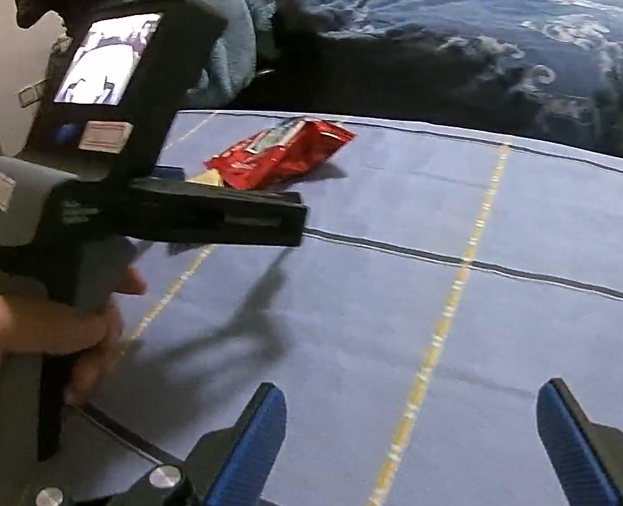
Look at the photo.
Find the distance between the point at [237, 73] and the camera. Answer in inches.
29.3 in.

Estimate the distance between the camera and the point at [426, 437]. Answer in inches.
6.6 in.

Find the depth of the bag seen at [284, 149]. Answer in inches.
12.6 in.

distance the point at [233, 388] and the point at [451, 309]
Answer in inches.
4.7 in.

What's the camera depth reading for the point at [296, 250], in inches?
10.8 in.

